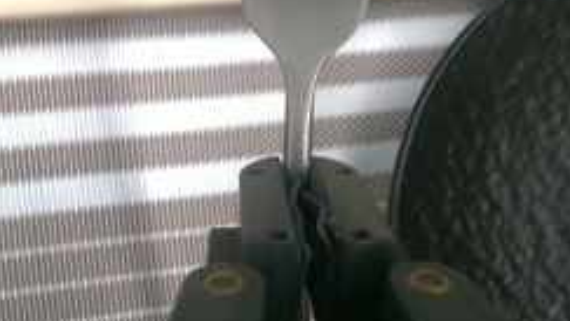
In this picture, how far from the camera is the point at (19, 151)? Somewhere near 16.2 centimeters.
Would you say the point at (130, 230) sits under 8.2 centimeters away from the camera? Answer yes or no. no
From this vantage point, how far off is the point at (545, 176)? 19.9 centimeters, roughly.
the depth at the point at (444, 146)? 18.1 centimeters.
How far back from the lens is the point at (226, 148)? The camera is 18.0 centimeters from the point at (226, 148).
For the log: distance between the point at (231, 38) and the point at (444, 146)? Estimated: 8.4 centimeters.
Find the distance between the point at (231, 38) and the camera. 18.1 centimeters from the camera.
